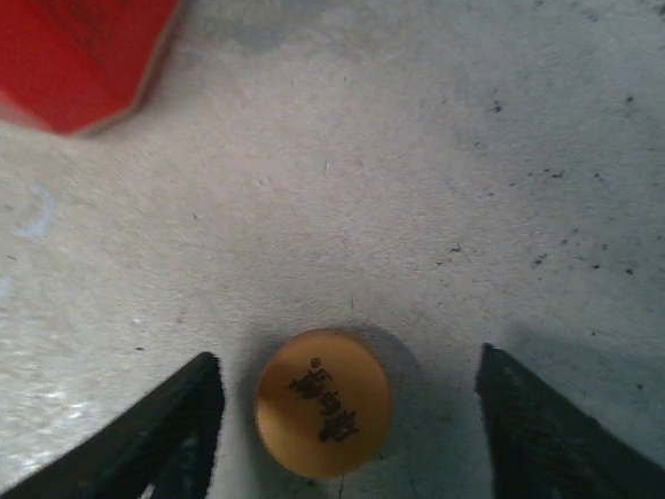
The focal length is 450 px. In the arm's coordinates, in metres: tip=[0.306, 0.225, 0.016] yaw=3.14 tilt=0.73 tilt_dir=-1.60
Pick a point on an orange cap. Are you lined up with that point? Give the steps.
Orange cap: pixel (323, 403)
Going straight down, the gripper lands at: (351, 375)
Offset right in the picture: about -0.006 m
Offset up in the picture: about -0.005 m
Picture right, in the arm's axes = (cos(yaw), sin(yaw)) = (cos(3.14), sin(3.14)) = (-1.000, 0.002)
Picture up, in the arm's axes = (-sin(yaw), cos(yaw)) = (-0.002, -1.000)
Move = offset right * picture right + offset up * picture up = -0.006 * (-1.000, 0.002) + (-0.005) * (-0.002, -1.000) = (0.006, 0.005) m
New position = tip + move = (0.306, 0.225) + (0.006, 0.005) = (0.312, 0.230) m
Length of the move = sqrt(0.006^2 + 0.005^2) = 0.008 m
Lined up (within 0.02 m)? 0.008 < 0.02, so yes
